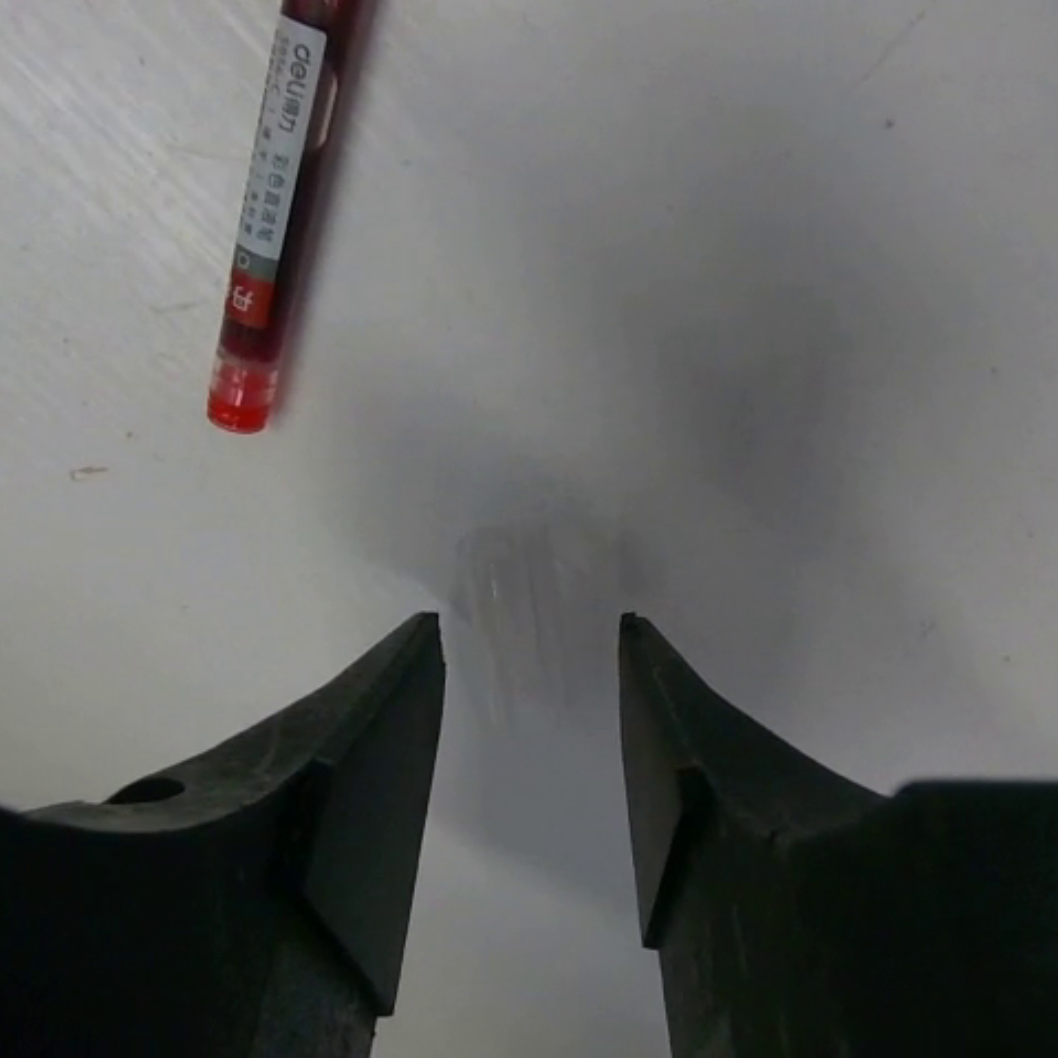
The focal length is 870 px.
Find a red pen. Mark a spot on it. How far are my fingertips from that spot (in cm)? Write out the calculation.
Where the fingertips would meet: at (527, 634), depth: about 14.9 cm
Red pen: at (314, 60), depth: about 10.8 cm
Ahead = object depth - fingertip depth = 10.8 - 14.9 = -4.1 cm
Right of the fingertips: about -2.5 cm
Down from the fingertips: about -7.7 cm
Distance = sqrt(ahead^2 + right^2 + down^2) = sqrt((-4.1)^2 + (-2.5)^2 + (-7.7)^2) = 9.1 cm
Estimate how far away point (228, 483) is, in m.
0.14
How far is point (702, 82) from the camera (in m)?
0.11
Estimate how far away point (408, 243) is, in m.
0.12
